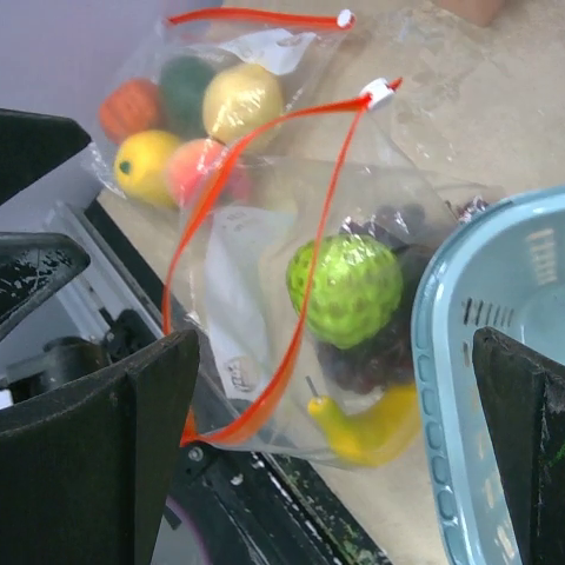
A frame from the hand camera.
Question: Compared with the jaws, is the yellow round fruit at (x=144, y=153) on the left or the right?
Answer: left

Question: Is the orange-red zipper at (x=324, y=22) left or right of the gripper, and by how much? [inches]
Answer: 0.5 in left

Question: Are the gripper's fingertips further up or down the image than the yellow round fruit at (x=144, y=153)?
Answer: down

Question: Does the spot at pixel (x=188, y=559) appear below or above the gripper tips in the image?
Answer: below

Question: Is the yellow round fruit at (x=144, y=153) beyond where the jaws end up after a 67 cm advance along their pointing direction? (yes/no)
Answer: no

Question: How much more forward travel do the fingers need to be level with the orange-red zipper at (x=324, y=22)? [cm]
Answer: about 39.0 cm

